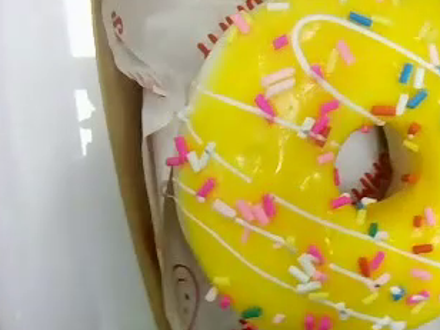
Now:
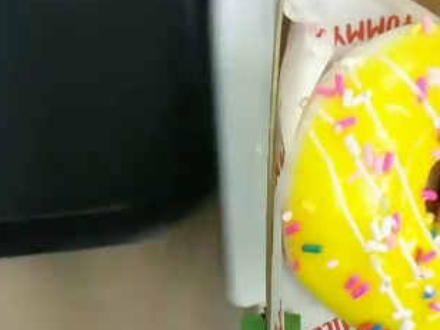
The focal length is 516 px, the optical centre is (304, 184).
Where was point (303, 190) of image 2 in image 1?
moved
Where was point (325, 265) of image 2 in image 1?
moved
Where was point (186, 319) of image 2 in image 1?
out of view
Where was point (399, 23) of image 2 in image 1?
moved
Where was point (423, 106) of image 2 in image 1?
moved
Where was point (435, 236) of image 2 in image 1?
moved
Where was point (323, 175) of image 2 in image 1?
moved
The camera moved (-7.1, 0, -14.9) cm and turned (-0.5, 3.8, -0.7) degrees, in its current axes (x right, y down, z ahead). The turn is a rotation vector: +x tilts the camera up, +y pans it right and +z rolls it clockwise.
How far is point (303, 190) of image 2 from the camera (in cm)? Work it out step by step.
Same point in image 1: it moved, so can't triangulate
Estimated depth ≈ 11.3 cm
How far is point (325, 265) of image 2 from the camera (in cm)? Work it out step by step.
Same point in image 1: it moved, so can't triangulate
Estimated depth ≈ 11.7 cm
